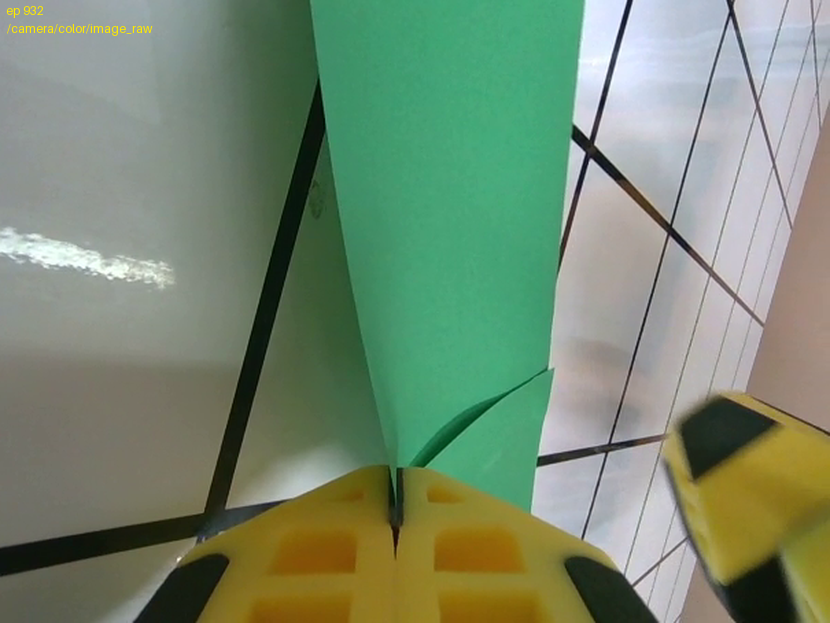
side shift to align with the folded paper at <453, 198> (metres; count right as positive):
+0.01
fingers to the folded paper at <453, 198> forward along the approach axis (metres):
0.04
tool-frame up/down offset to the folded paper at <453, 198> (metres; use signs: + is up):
+0.04
